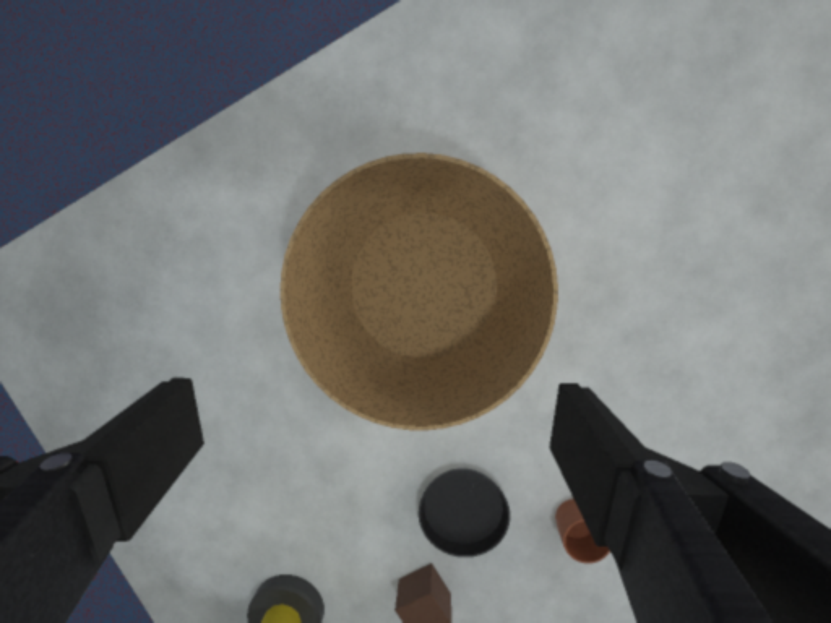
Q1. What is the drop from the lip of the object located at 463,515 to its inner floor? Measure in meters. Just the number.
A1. 0.014

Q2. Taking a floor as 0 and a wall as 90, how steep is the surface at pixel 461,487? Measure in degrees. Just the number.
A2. 0

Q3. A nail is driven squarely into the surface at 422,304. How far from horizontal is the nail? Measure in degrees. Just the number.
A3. 90

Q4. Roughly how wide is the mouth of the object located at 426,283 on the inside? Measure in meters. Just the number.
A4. 0.207

